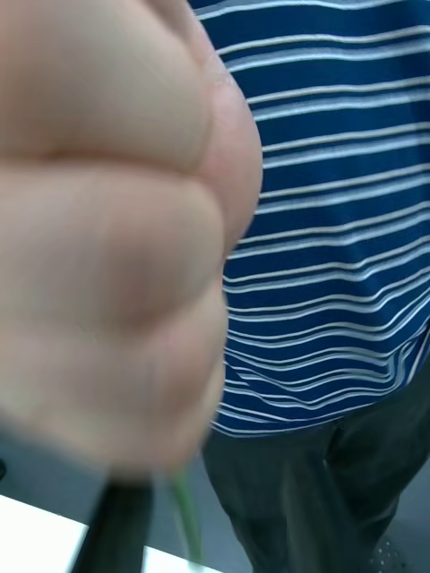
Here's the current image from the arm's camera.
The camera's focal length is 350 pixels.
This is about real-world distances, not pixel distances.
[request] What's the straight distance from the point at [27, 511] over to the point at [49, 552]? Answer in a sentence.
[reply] I'd say 89 mm.
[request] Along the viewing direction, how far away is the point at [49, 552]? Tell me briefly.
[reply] Looks like 471 mm.
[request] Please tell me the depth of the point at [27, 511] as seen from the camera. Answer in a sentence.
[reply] It's roughly 532 mm from the lens.
